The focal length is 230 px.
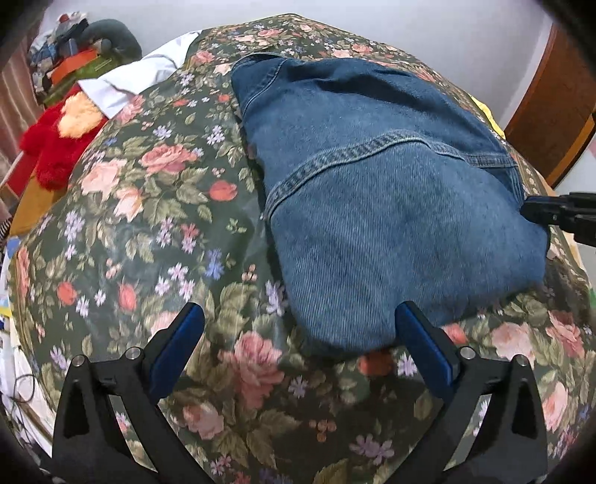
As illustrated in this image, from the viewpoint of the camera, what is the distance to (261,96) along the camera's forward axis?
0.19m

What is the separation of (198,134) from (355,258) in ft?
0.79

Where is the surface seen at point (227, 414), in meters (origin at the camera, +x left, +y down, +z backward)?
(0.052, 0.127, -0.126)

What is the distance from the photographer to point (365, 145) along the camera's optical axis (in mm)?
122

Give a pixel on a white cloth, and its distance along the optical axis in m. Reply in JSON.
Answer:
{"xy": [134, 78], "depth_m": 0.300}

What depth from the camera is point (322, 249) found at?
117mm

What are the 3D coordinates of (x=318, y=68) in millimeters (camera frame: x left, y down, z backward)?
(-19, -163, -172)

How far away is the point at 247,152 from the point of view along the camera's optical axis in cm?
24.8

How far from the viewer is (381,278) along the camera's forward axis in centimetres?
10.7

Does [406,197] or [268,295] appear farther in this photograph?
[268,295]

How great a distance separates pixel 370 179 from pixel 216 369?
16.5 centimetres

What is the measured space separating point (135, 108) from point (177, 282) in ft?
0.94

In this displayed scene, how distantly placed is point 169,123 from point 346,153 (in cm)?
24.9

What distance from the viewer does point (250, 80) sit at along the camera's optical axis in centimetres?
20.7

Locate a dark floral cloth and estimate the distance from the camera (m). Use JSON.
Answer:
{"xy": [149, 223], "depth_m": 0.165}

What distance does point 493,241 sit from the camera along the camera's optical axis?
0.10m

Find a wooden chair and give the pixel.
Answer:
(551,108)

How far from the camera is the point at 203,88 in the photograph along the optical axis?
26.7 cm

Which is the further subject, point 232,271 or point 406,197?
point 232,271

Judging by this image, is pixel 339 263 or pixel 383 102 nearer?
pixel 339 263
